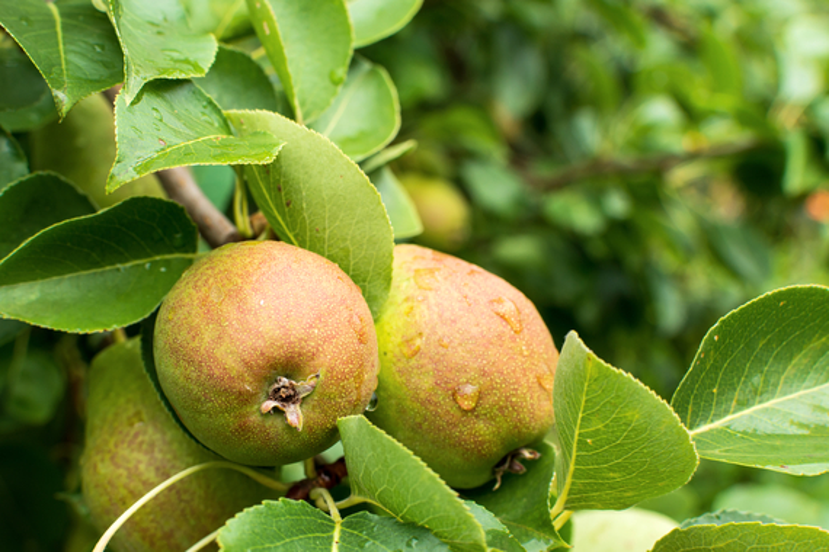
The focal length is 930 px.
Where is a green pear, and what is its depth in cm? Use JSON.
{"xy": [460, 365], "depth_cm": 25.5}
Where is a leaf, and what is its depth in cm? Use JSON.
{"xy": [322, 202], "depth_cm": 25.5}
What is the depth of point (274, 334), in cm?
23.0
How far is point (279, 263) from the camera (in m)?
0.240
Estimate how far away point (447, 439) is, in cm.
25.6
